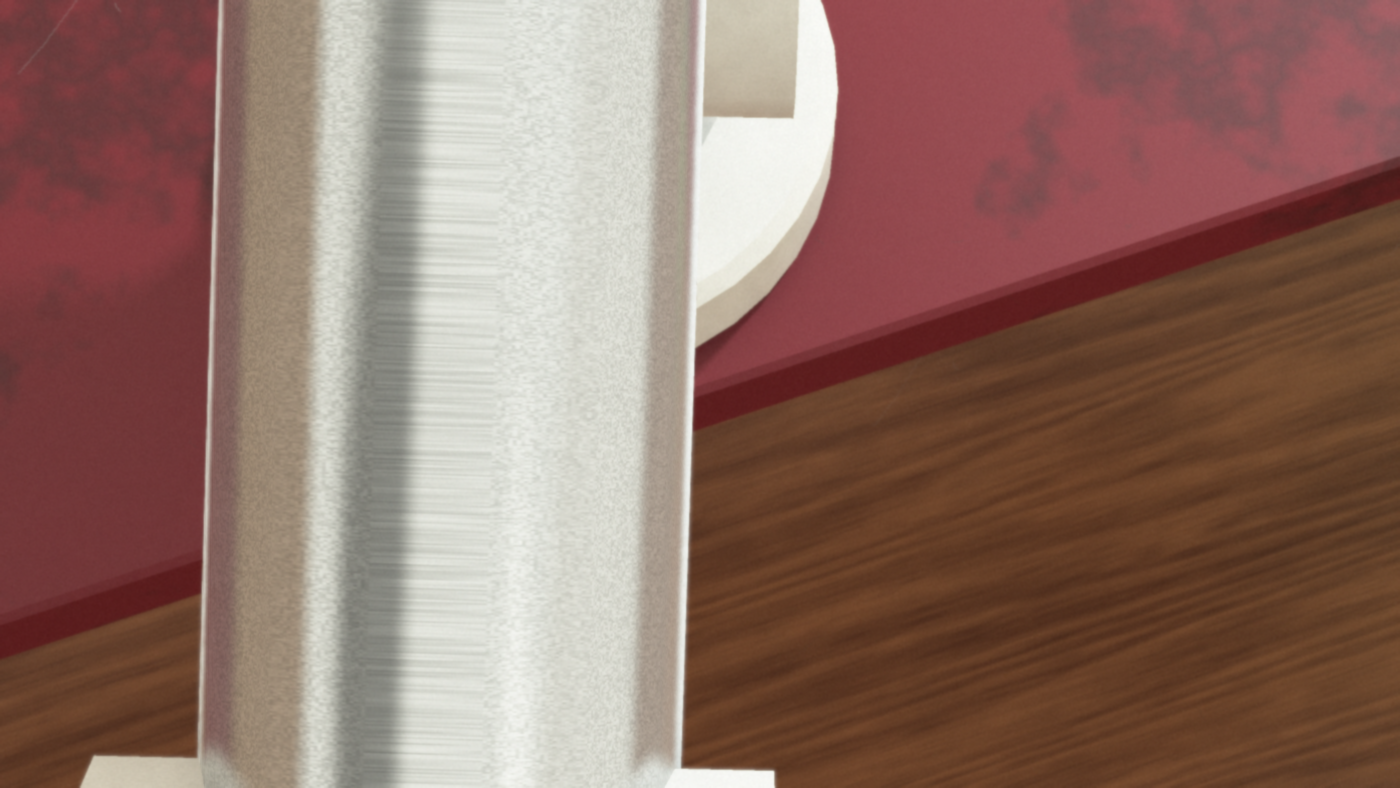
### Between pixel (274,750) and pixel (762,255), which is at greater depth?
pixel (762,255)

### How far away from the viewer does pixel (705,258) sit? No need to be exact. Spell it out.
eighty-five centimetres

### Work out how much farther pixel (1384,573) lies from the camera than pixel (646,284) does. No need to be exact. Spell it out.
one hundred seventeen centimetres

